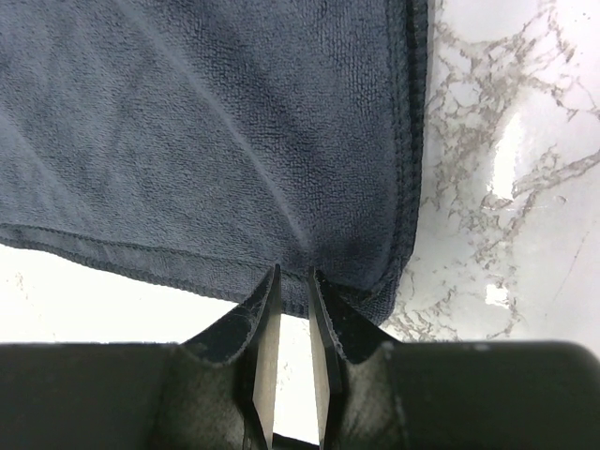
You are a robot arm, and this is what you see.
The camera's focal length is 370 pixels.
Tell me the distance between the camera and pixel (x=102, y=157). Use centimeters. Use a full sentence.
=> The range from the camera to pixel (x=102, y=157) is 17.5 centimeters.
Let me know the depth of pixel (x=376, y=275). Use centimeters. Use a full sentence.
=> From where the picture was taken, pixel (x=376, y=275) is about 14.1 centimeters away.
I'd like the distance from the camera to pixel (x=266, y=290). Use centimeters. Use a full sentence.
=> The camera depth at pixel (x=266, y=290) is 11.8 centimeters.
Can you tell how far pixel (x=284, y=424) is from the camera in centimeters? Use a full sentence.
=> Seen from the camera, pixel (x=284, y=424) lies at a depth of 20.1 centimeters.
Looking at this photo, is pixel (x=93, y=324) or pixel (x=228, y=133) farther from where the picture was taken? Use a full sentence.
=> Comparing how far pixel (x=93, y=324) and pixel (x=228, y=133) are from the camera, the farther is pixel (x=93, y=324).
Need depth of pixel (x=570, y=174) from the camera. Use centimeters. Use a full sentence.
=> The distance from the camera to pixel (x=570, y=174) is 11.0 centimeters.
